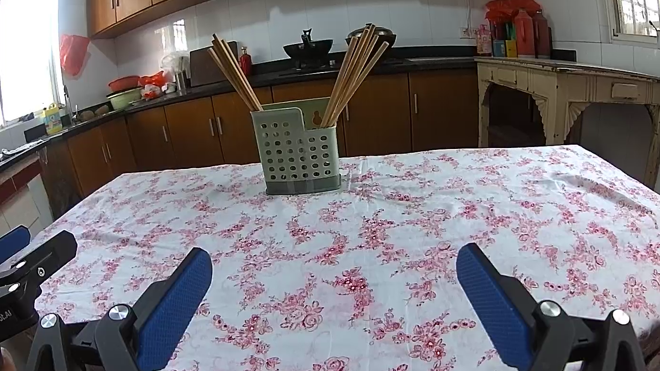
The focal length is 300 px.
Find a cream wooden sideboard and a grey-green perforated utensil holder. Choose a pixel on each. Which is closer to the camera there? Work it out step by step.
Cream wooden sideboard: at (562, 89), depth ≈ 71.3 cm
Grey-green perforated utensil holder: at (299, 152), depth ≈ 45.9 cm
Depths: 45.9 < 71.3
Closer: grey-green perforated utensil holder
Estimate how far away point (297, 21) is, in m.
1.96
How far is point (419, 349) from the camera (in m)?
0.19
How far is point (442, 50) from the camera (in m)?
1.95
